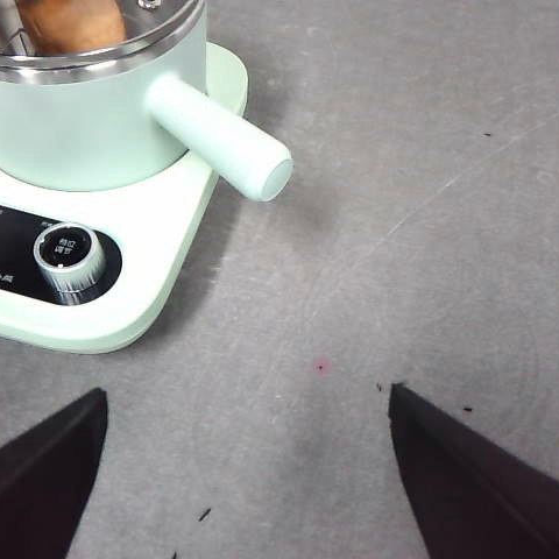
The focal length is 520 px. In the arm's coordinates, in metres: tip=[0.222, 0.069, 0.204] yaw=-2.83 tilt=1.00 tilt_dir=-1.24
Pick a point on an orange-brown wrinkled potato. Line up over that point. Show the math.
Orange-brown wrinkled potato: at (72, 21)
Where the gripper would land: (254, 545)
Gap right in the picture ≈ -0.099 m
Gap up in the picture ≈ 0.235 m
Picture right, in the arm's axes = (cos(yaw), sin(yaw)) = (cos(-2.83), sin(-2.83)) = (-0.952, -0.307)
Picture up, in the arm's axes = (-sin(yaw), cos(yaw)) = (0.307, -0.952)
Move = gap right × picture right + gap up × picture up = -0.099 × (-0.952, -0.307) + 0.235 × (0.307, -0.952) = (0.166, -0.193) m
Goal = tip + move = (0.222, 0.069) + (0.166, -0.193) = (0.388, -0.124) m
Length of the move = √(0.166² + (-0.193)²) = 0.255 m
Lined up already (within 0.02 m)? 0.255 ≥ 0.02, so no
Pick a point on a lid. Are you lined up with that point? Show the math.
Lid: at (99, 52)
Where the gripper would land: (254, 545)
Gap right in the picture ≈ -0.072 m
Gap up in the picture ≈ 0.182 m
Picture right, in the arm's axes = (cos(yaw), sin(yaw)) = (cos(-2.83), sin(-2.83)) = (-0.952, -0.307)
Picture up, in the arm's axes = (-sin(yaw), cos(yaw)) = (0.307, -0.952)
Move = gap right × picture right + gap up × picture up = -0.072 × (-0.952, -0.307) + 0.182 × (0.307, -0.952) = (0.124, -0.151) m
Goal = tip + move = (0.222, 0.069) + (0.124, -0.151) = (0.346, -0.082) m
Length of the move = √(0.124² + (-0.151)²) = 0.195 m
Lined up (within 0.02 m)? 0.195 ≥ 0.02, so no
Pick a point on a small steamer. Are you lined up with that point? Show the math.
Small steamer: at (75, 129)
Where the gripper would land: (254, 545)
Gap right in the picture ≈ -0.093 m
Gap up in the picture ≈ 0.177 m
Picture right, in the arm's axes = (cos(yaw), sin(yaw)) = (cos(-2.83), sin(-2.83)) = (-0.952, -0.307)
Picture up, in the arm's axes = (-sin(yaw), cos(yaw)) = (0.307, -0.952)
Move = gap right × picture right + gap up × picture up = -0.093 × (-0.952, -0.307) + 0.177 × (0.307, -0.952) = (0.143, -0.140) m
Goal = tip + move = (0.222, 0.069) + (0.143, -0.140) = (0.365, -0.071) m
Length of the move = √(0.143² + (-0.140)²) = 0.200 m
Lined up (within 0.02 m)? 0.200 ≥ 0.02, so no
